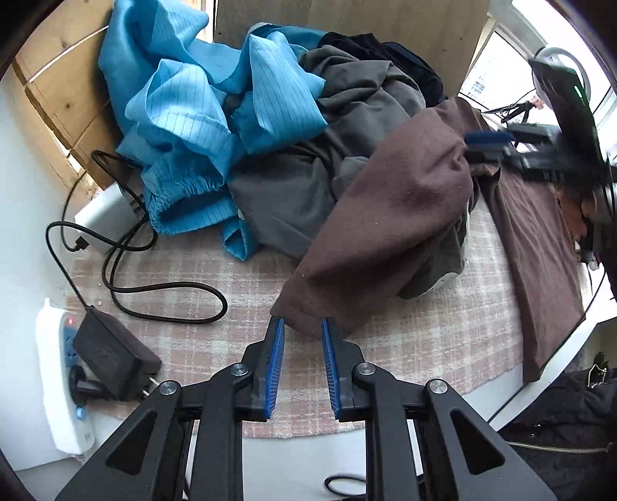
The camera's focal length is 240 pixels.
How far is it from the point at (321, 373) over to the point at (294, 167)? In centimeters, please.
17.3 centimeters
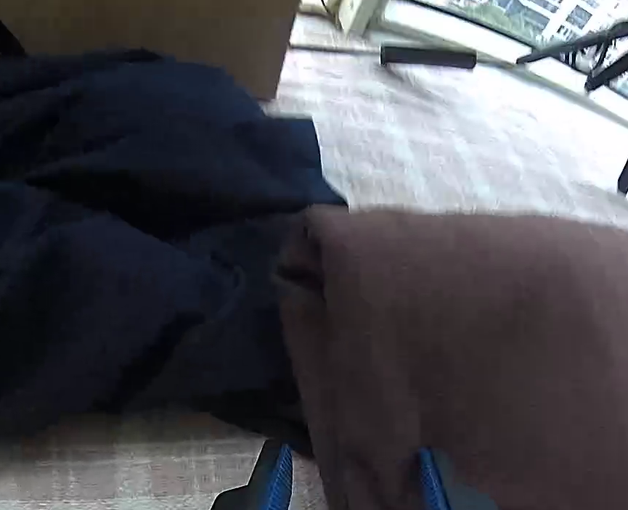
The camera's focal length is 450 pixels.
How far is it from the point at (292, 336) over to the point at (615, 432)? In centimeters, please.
12.7 centimeters
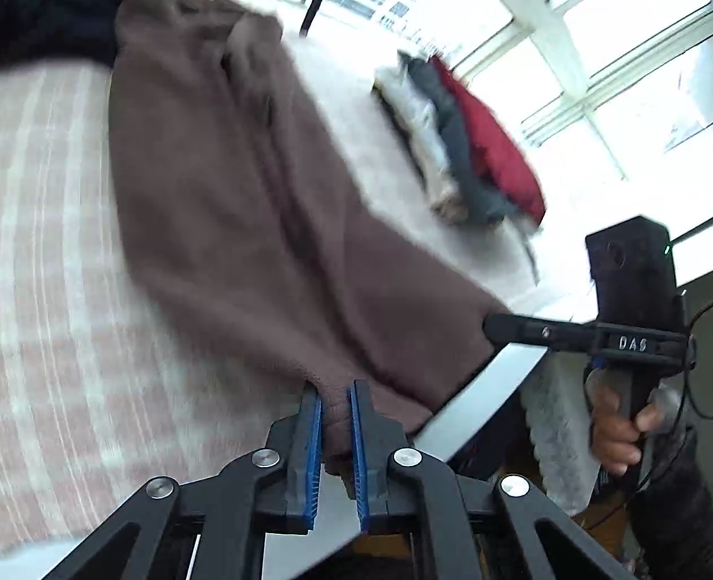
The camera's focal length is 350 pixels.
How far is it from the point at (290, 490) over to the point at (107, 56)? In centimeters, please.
38.7 centimeters
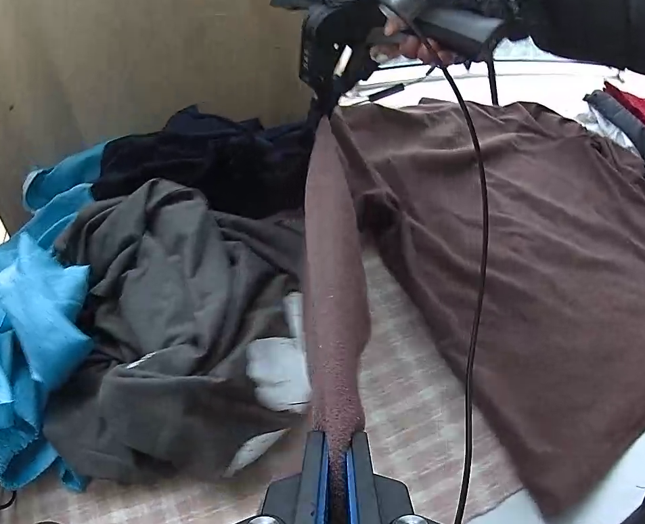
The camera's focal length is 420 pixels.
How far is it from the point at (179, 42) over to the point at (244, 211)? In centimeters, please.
26.3 centimeters
